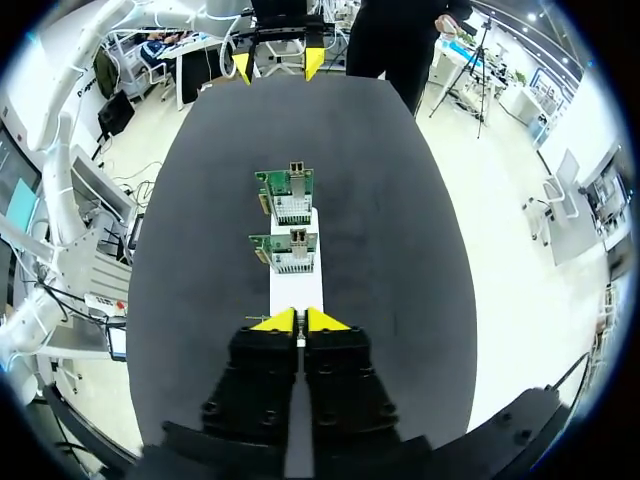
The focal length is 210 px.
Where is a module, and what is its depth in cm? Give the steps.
Position in the image: (285, 195)
Endpoints: (259, 196), (312, 192)
Span in pixels = √((312 − 259)² + (196 − 192)²) = 53 px
Physical span ≈ 6.7 cm
Distance from the camera = focal length × physical span ÷ span in pixels = 210 × 6.7 ÷ 53 = 26.5 cm
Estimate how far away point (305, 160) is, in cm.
41.3
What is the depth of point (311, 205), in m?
0.281
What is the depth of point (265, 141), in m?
0.439
